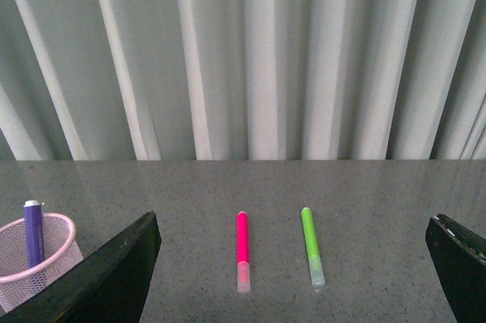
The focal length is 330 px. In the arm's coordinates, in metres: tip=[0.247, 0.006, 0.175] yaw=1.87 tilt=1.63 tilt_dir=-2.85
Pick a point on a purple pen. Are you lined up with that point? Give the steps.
Purple pen: at (31, 207)
Going straight down, the gripper lands: below the image
Offset right in the image: about -0.256 m
Offset up in the image: about 0.196 m
Image right, in the arm's axes = (cos(yaw), sin(yaw)) = (cos(1.87), sin(1.87)) = (-0.295, 0.956)
Image up, in the arm's axes = (-sin(yaw), cos(yaw)) = (-0.956, -0.295)
Move = offset right * image right + offset up * image up = -0.256 * (-0.295, 0.956) + 0.196 * (-0.956, -0.295) = (-0.112, -0.303) m
New position = tip + move = (0.247, 0.006) + (-0.112, -0.303) = (0.135, -0.297) m
Distance to move = sqrt((-0.112)^2 + (-0.303)^2) = 0.323 m
Lined up (within 0.02 m)? 0.323 >= 0.02, so no
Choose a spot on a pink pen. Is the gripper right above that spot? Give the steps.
Pink pen: at (243, 260)
Going straight down, the gripper lands: below the image
Offset right in the image: about -0.039 m
Offset up in the image: about 0.227 m
Image right, in the arm's axes = (cos(yaw), sin(yaw)) = (cos(1.87), sin(1.87)) = (-0.295, 0.956)
Image up, in the arm's axes = (-sin(yaw), cos(yaw)) = (-0.956, -0.295)
Move = offset right * image right + offset up * image up = -0.039 * (-0.295, 0.956) + 0.227 * (-0.956, -0.295) = (-0.206, -0.104) m
New position = tip + move = (0.247, 0.006) + (-0.206, -0.104) = (0.041, -0.098) m
Distance to move = sqrt((-0.206)^2 + (-0.104)^2) = 0.231 m
Lined up (within 0.02 m)? 0.231 >= 0.02, so no
